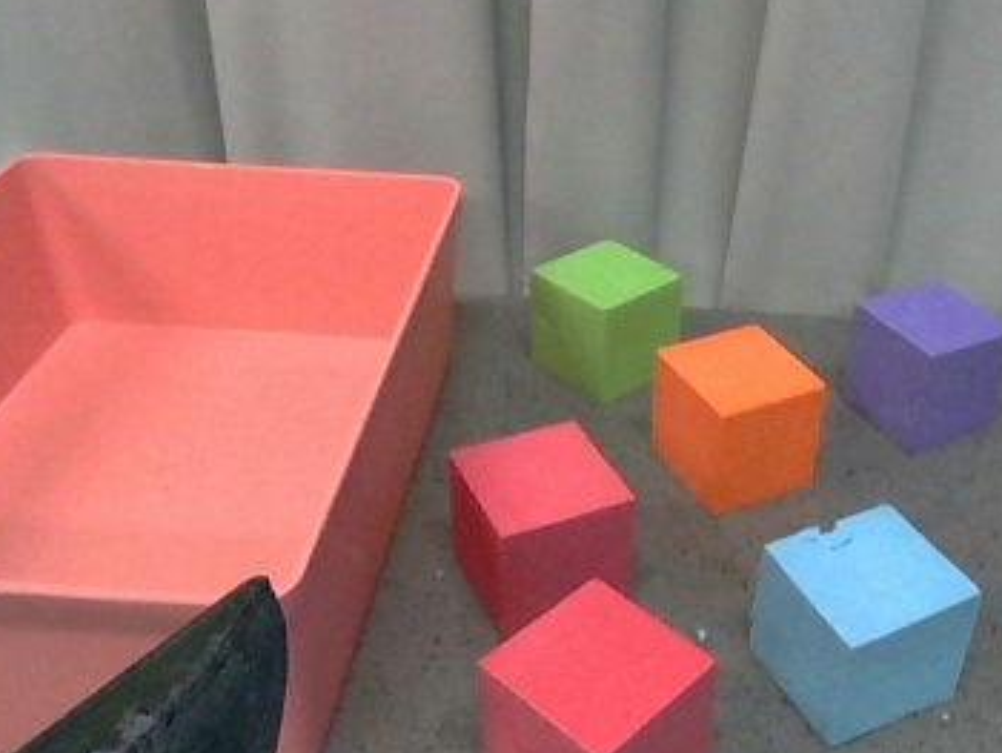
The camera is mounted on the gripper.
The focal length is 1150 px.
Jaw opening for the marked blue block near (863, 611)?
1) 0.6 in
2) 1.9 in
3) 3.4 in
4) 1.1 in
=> 3
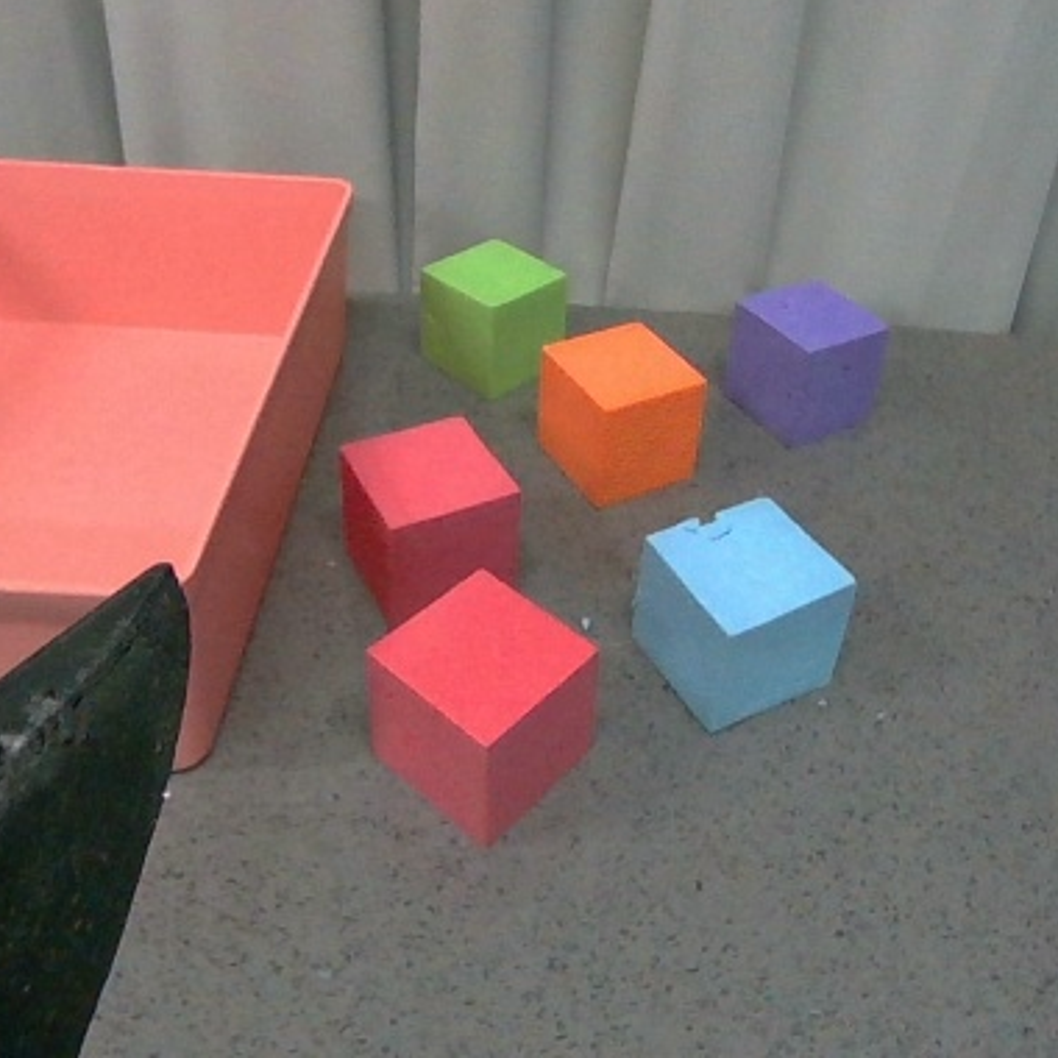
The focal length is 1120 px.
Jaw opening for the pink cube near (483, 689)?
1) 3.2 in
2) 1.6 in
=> 1
